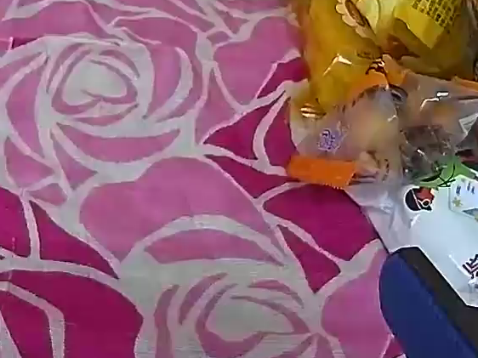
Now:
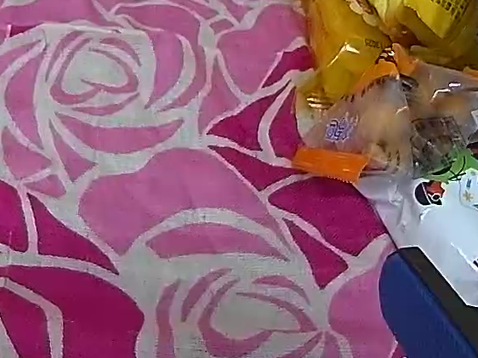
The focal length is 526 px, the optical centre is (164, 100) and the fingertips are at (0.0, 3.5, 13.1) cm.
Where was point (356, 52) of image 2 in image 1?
[348, 63]
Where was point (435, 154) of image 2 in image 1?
[424, 161]
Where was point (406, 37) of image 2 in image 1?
[396, 48]
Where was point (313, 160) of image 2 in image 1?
[306, 168]
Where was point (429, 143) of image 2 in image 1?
[419, 151]
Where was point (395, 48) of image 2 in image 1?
[385, 58]
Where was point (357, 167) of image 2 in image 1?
[348, 174]
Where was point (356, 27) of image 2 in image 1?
[349, 39]
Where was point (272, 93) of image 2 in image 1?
[267, 104]
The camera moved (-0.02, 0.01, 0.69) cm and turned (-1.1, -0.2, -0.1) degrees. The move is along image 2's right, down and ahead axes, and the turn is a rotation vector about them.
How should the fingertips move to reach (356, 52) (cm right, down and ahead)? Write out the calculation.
Same point in image 1: (348, 63)
Lens distortion: too large to triangulate
Estimated depth ~ 21.1 cm
Right of the camera ~ 8.1 cm
Down from the camera ~ -2.0 cm
Offset = (right, down, depth) - fingertips = (8.1, -2.0, 21.1) - (0.0, 3.5, 13.1) = (8.1, -5.5, 8.0) cm
Between the fingers? no
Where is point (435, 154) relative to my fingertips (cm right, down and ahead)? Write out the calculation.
Same point in image 1: (424, 161)
Lens distortion: too large to triangulate
Estimated depth ~ 17.3 cm
Right of the camera ~ 9.9 cm
Down from the camera ~ 2.0 cm
Offset = (right, down, depth) - fingertips = (9.9, 2.0, 17.3) - (0.0, 3.5, 13.1) = (9.9, -1.5, 4.2) cm
Between the fingers? no
